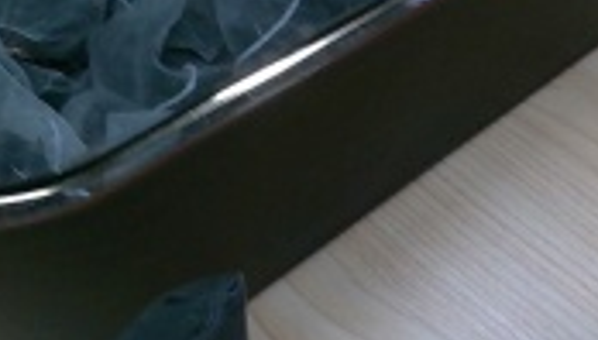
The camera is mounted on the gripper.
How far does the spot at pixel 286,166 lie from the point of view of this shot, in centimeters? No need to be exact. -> Looks like 18 cm.
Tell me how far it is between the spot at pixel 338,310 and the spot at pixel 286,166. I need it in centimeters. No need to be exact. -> 4 cm
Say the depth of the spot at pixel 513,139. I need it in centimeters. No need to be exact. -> 23 cm, roughly.
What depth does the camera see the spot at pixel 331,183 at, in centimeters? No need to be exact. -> The camera is 19 cm from the spot at pixel 331,183.
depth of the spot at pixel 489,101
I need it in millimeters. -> I'd say 222 mm.
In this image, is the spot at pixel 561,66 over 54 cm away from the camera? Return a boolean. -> false
